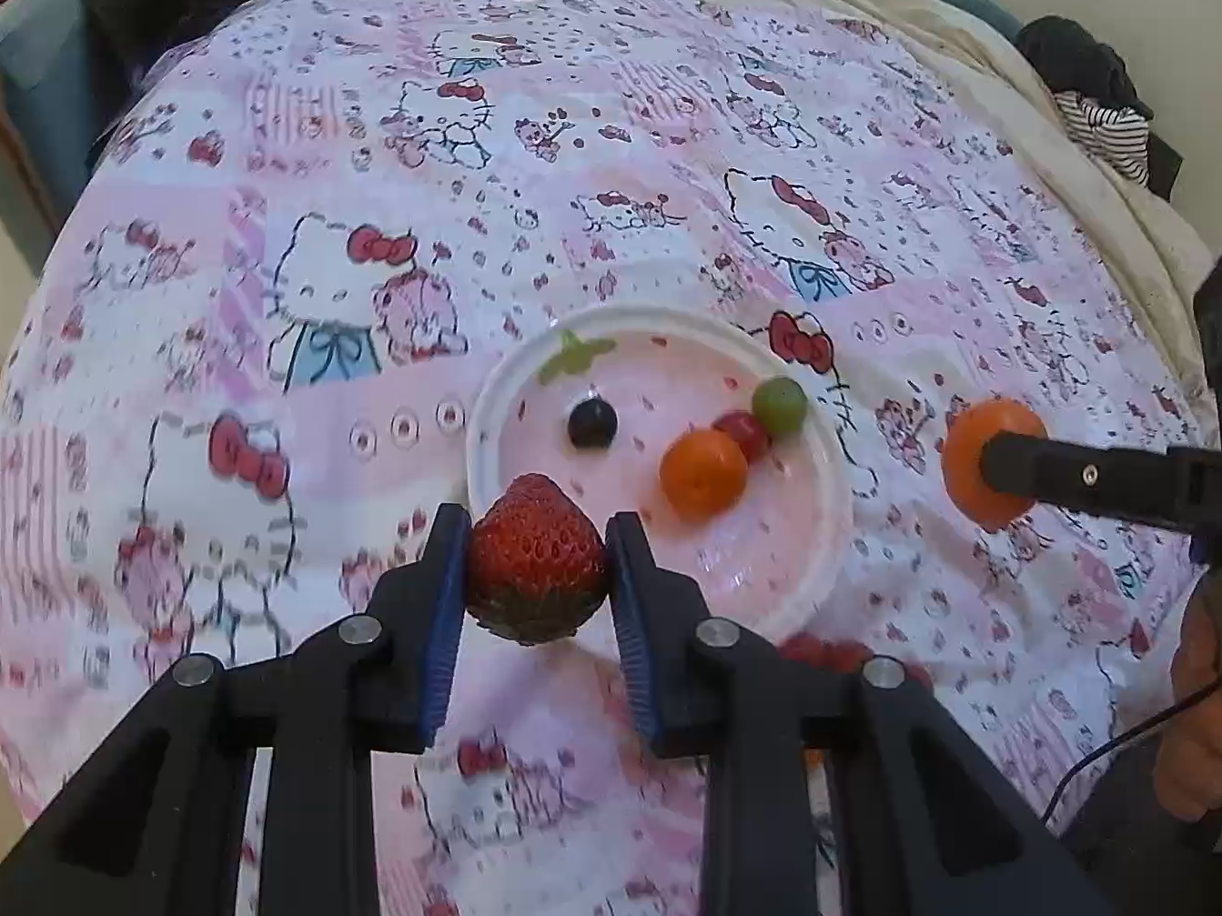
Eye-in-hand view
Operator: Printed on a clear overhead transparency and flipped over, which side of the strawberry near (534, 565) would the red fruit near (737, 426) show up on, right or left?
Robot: left
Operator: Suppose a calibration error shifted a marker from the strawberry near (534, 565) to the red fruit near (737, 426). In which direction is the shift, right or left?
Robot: right
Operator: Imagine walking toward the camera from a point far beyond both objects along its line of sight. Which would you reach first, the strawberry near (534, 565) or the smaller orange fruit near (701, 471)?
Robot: the smaller orange fruit
